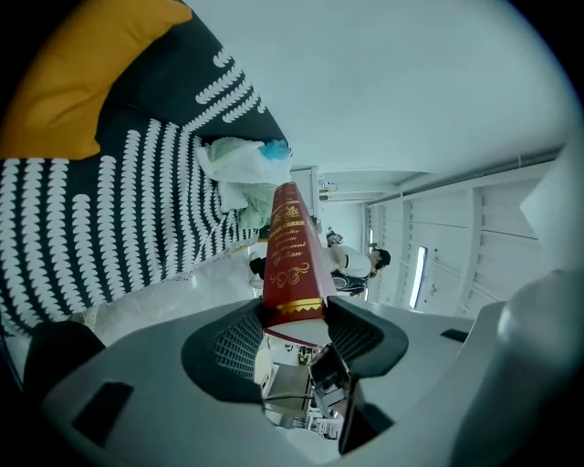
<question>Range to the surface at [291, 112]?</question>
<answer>Approximately 0.484 meters.</answer>
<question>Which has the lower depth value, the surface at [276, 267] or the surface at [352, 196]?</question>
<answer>The surface at [276, 267].</answer>
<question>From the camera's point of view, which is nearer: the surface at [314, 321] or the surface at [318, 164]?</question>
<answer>The surface at [314, 321].</answer>
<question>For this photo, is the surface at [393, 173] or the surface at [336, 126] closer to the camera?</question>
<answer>The surface at [336, 126].</answer>
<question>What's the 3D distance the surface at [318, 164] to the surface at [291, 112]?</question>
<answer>Approximately 0.707 meters.</answer>
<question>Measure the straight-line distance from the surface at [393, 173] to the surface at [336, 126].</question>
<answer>Approximately 1.812 meters.</answer>
